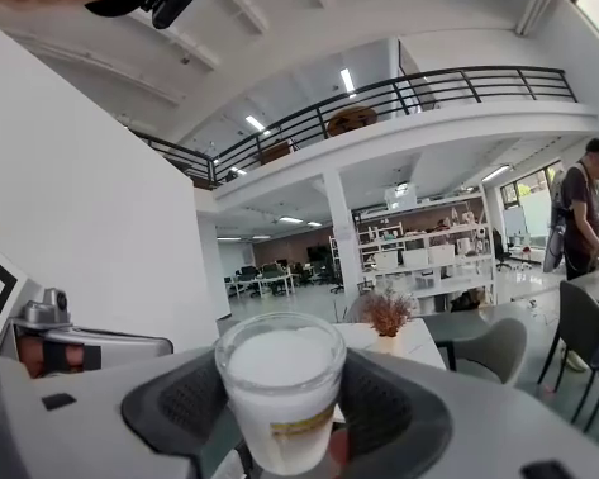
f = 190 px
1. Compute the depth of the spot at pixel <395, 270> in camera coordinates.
I'd estimate 2.61 m.
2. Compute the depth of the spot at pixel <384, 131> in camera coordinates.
I'd estimate 2.51 m.
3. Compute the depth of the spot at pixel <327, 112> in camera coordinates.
I'd estimate 3.13 m.
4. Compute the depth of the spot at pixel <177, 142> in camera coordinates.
I'd estimate 4.80 m.
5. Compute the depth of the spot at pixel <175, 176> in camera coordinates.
I'd estimate 1.42 m.
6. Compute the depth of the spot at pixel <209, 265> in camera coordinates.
I'd estimate 4.93 m.
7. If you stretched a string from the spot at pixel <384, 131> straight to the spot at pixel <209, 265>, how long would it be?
About 4.98 m, straight-line.
